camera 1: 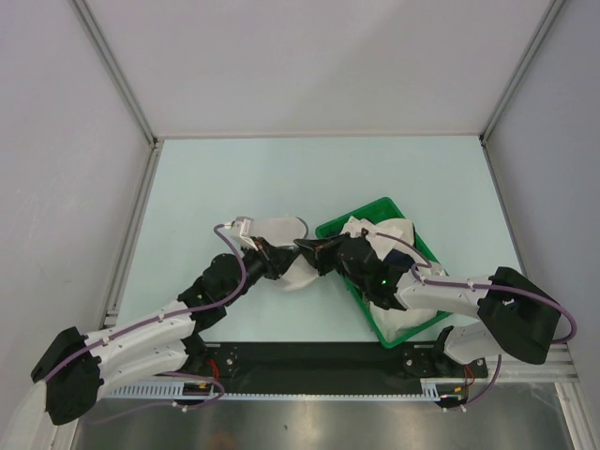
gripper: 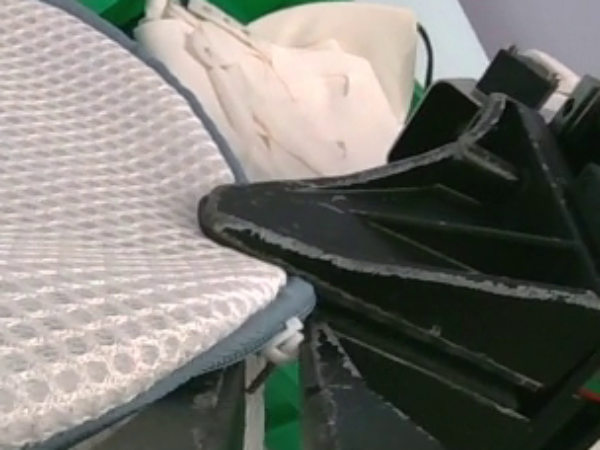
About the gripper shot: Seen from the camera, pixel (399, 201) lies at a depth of 16 centimetres.
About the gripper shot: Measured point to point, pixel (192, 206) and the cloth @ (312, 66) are 28 centimetres apart.
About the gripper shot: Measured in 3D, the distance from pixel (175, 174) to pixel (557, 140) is 10 centimetres.
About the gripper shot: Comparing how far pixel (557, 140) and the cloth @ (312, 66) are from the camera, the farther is the cloth @ (312, 66).
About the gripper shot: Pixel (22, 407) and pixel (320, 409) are 4 centimetres apart.
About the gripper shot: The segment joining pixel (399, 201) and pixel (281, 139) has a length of 20 centimetres.
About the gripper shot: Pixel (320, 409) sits 10 centimetres from the camera.
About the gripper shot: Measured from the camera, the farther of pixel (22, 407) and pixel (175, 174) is pixel (175, 174).
